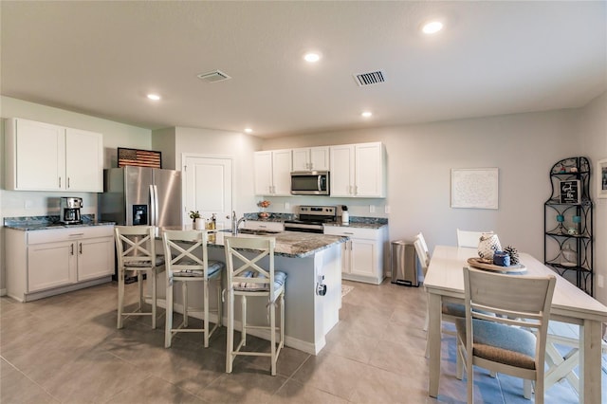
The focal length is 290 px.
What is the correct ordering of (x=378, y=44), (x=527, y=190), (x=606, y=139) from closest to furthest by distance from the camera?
1. (x=378, y=44)
2. (x=606, y=139)
3. (x=527, y=190)

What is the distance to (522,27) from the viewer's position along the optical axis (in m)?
2.01

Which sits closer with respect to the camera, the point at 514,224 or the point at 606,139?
the point at 606,139

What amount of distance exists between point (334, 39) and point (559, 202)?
3739 mm

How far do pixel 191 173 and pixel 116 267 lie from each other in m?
1.93

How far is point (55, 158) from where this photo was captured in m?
3.92

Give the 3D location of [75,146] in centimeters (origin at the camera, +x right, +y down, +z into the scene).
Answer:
(-329, -80, 412)

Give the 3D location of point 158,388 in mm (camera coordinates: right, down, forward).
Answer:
(-1018, 1312, 2008)

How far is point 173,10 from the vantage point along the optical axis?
1.87 metres

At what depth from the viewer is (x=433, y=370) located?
195cm

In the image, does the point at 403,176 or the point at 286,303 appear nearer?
the point at 286,303

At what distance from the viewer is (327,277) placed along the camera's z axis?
9.12ft

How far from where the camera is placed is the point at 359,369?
226 cm

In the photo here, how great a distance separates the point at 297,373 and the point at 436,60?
2.85 metres

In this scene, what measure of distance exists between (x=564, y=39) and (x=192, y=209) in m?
5.18

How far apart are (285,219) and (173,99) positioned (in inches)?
117

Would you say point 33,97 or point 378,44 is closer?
point 378,44

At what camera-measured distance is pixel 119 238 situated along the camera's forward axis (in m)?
2.87

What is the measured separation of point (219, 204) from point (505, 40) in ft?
15.3

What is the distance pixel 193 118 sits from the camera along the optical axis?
14.7 feet

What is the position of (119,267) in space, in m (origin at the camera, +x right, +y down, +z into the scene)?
(-1.86, 0.67, 2.89)

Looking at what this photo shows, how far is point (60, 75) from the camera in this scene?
114 inches

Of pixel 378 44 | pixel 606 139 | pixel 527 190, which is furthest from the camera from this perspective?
pixel 527 190
